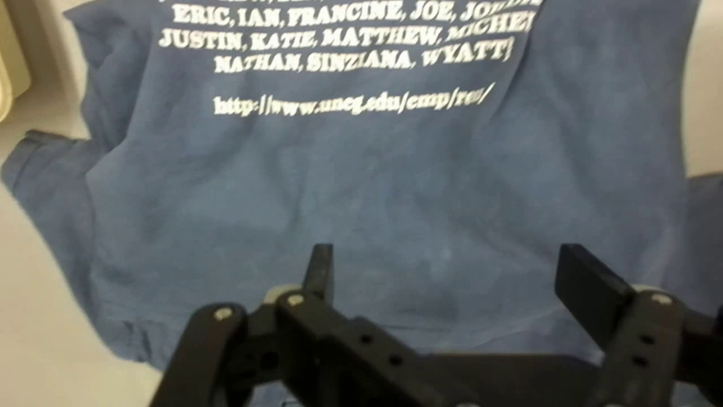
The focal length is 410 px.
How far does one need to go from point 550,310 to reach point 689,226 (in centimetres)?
11.1

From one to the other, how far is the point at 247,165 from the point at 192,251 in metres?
0.09

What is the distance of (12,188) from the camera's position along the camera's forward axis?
0.36m

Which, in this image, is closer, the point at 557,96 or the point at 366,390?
the point at 366,390

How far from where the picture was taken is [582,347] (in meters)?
0.32

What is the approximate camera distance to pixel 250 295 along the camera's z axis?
0.36 m

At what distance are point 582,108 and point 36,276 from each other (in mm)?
485

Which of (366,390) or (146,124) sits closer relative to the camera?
(366,390)

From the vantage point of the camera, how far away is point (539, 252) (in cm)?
31.2

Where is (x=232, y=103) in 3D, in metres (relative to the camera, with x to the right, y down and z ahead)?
(-0.098, -0.076, 0.311)

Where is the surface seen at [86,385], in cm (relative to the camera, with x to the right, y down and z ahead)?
(-28.2, 18.6, 42.4)

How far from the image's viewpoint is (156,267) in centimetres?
35.8

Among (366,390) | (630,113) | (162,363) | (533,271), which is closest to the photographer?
(366,390)

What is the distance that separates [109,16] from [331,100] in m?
0.17

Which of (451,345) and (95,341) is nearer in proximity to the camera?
(451,345)

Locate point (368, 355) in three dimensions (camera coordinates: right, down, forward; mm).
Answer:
(1, 32, 86)

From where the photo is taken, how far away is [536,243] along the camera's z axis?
0.31m

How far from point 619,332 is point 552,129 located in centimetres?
22.0

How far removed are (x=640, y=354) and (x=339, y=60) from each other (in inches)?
9.96

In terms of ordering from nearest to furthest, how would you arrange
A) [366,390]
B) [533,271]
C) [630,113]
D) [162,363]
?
[366,390] < [630,113] < [533,271] < [162,363]

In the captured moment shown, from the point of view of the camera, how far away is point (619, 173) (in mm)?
286

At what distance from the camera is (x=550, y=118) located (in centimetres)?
28.3

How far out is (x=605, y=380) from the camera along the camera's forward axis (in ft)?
0.25
